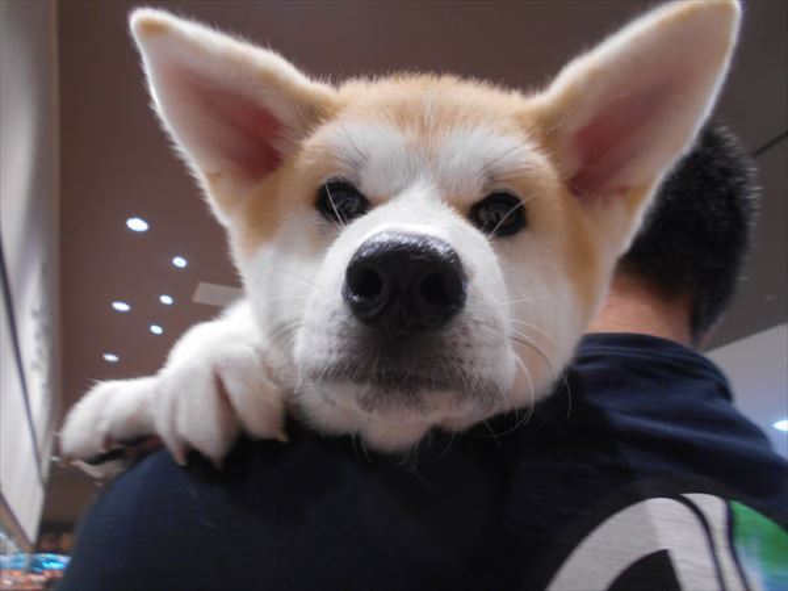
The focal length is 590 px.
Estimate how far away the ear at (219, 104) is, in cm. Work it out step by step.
Endpoints: (129, 16), (287, 157)
Real size ≈ 10.4 cm
Size in the image = √((287 − 129)² + (157 − 16)²) = 212 px
Depth = focal length × real size / size in the image = 590 × 10.4 / 212 = 28.9 cm
